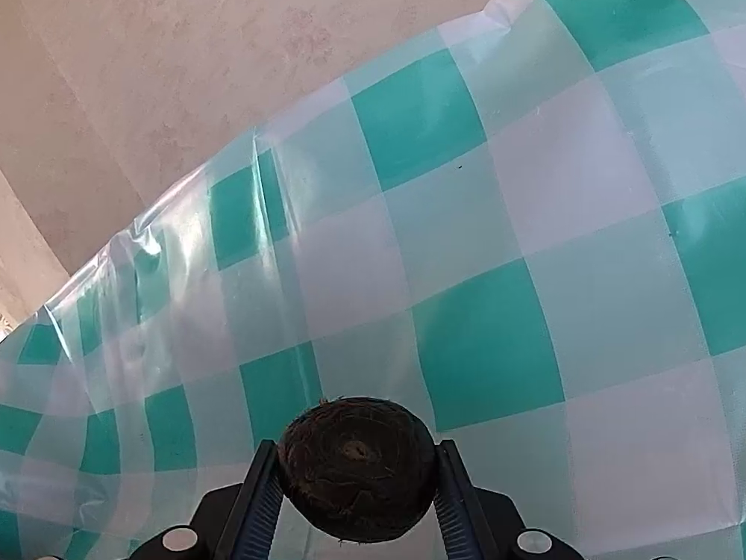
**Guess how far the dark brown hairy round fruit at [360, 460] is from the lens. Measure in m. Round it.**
0.11 meters

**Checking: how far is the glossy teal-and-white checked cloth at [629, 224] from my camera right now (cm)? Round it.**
14 centimeters

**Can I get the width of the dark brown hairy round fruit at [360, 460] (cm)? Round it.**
4 centimeters

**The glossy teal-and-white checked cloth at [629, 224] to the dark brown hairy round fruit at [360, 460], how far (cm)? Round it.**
12 centimeters

